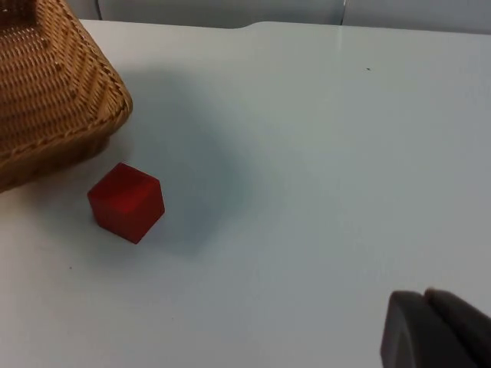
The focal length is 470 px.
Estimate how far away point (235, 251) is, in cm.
46.0
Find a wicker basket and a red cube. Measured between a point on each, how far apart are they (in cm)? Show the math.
Wicker basket: at (65, 100), depth ≈ 54.8 cm
Red cube: at (126, 201), depth ≈ 43.9 cm
Offset in the image plane ≈ 15.3 cm
Depth offset = 54.8 - 43.9 = 10.9 cm
Straight-line distance = sqrt(offset in the image plane^2 + depth offset^2) = sqrt(15.3^2 + 10.9^2) = 18.8 cm
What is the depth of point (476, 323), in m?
0.101
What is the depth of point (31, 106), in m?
0.544
